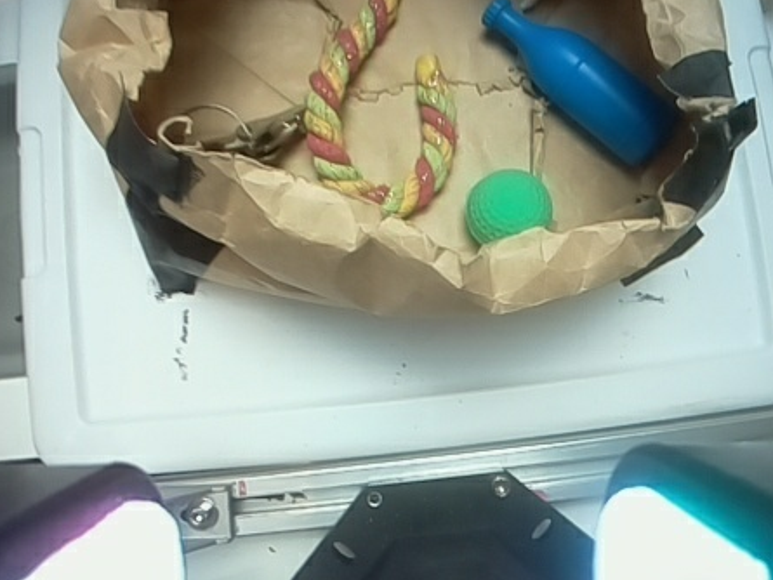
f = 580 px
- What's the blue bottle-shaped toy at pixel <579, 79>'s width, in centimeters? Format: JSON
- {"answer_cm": 3.3}
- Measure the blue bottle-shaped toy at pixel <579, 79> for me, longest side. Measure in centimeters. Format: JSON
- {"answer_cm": 10.9}
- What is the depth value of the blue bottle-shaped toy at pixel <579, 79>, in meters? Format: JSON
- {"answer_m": 0.275}
